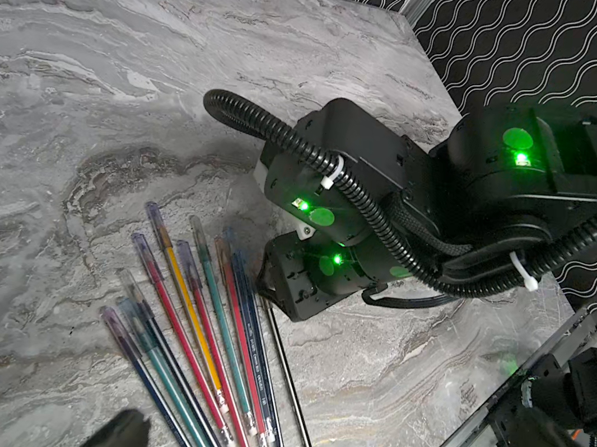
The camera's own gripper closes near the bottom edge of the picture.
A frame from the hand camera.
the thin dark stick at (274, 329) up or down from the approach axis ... down
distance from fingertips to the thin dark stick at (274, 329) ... 29 cm
